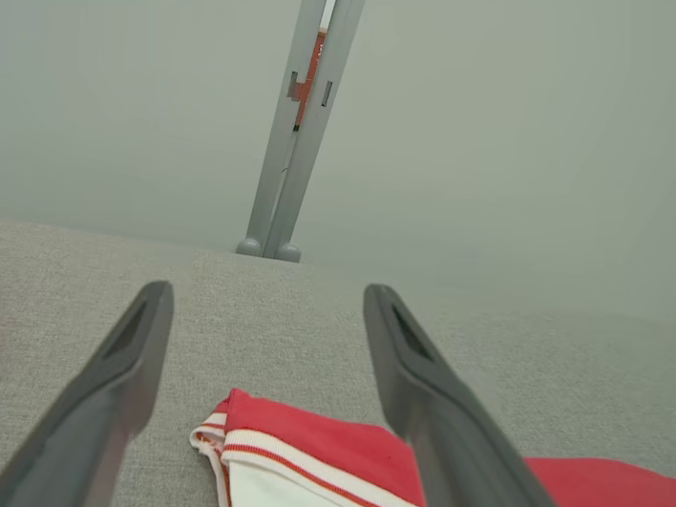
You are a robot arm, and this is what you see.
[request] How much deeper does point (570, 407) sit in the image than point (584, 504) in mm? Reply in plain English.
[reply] By about 112 mm.
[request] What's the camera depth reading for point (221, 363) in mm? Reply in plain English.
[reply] Around 274 mm.
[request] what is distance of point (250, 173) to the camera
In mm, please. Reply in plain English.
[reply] Close to 692 mm.
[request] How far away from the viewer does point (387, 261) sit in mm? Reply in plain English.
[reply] Roughly 838 mm from the viewpoint.
